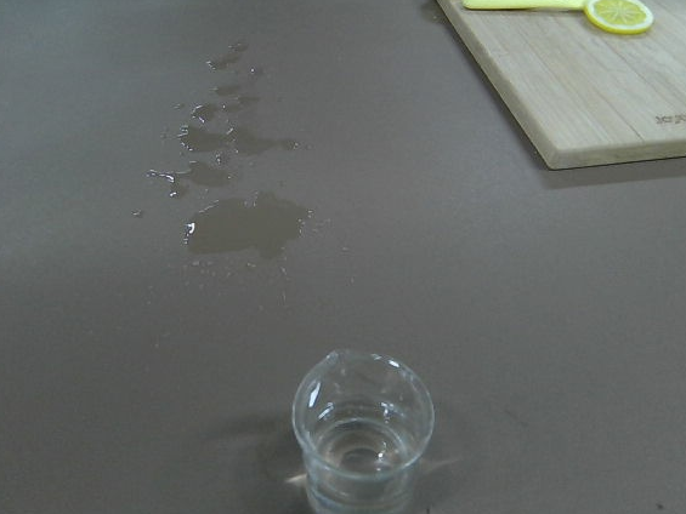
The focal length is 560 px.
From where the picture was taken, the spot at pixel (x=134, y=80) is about forty-nine centimetres away.
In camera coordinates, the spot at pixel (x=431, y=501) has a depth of twenty-four centimetres.
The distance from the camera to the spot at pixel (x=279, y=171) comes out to forty centimetres.
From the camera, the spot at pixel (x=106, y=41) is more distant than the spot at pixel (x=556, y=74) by nine centimetres.
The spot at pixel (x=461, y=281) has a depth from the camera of thirty-two centimetres.
